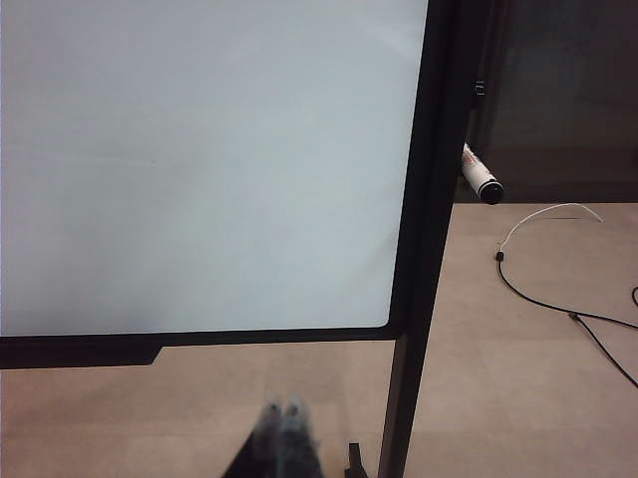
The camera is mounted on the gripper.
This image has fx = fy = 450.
the pen less than 11 cm from the end effector fingertips
True or false?
False.
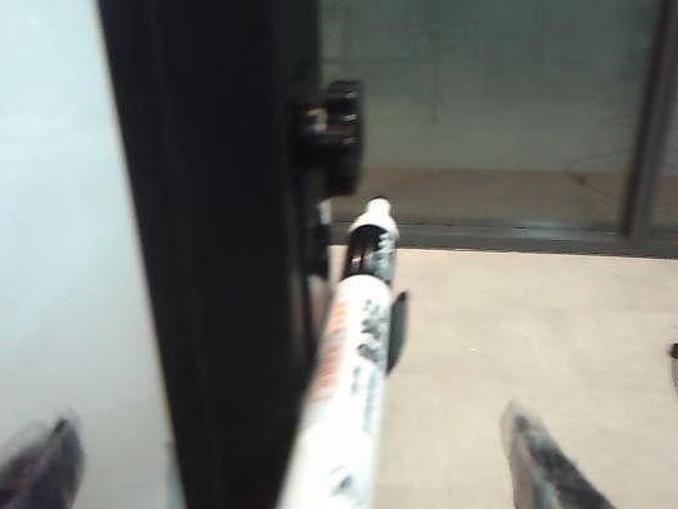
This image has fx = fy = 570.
the black knob seen at [333, 135] less than 2.1 cm from the end effector fingertips
True or false?
False.
